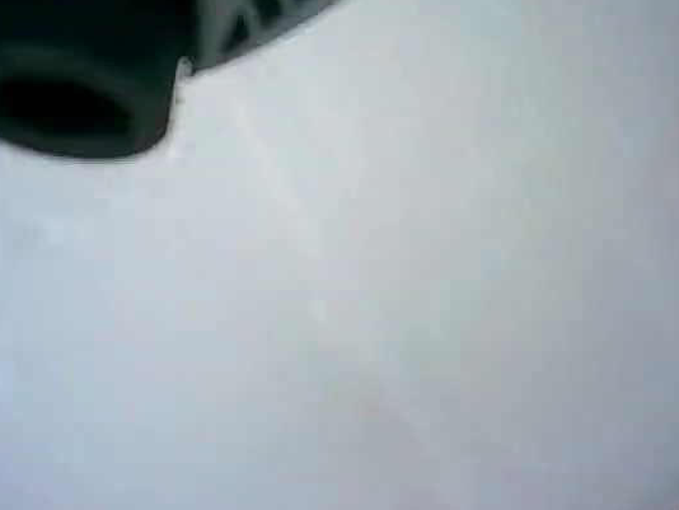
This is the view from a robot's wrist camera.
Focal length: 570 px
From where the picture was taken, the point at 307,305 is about 282 millimetres away.
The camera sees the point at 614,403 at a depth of 269 millimetres.
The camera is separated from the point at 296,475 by 283 millimetres.
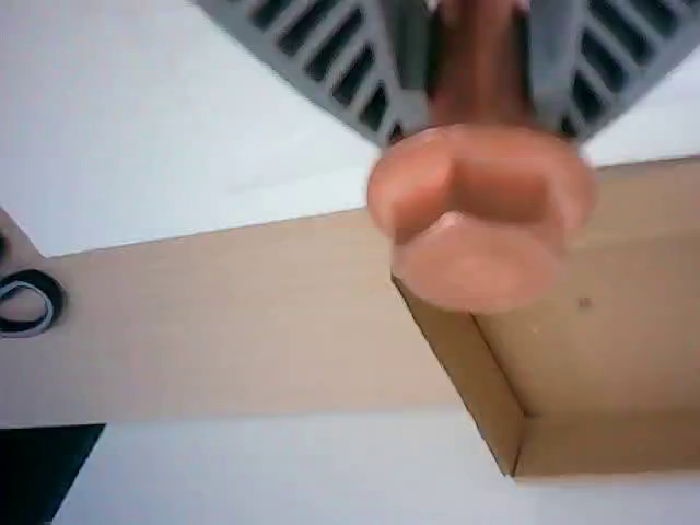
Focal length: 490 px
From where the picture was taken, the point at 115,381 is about 382 millimetres away.
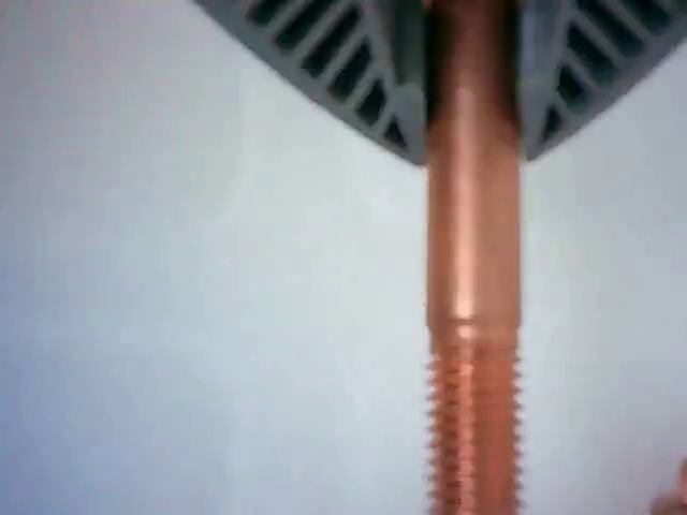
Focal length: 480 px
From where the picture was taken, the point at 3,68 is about 176 millimetres away.
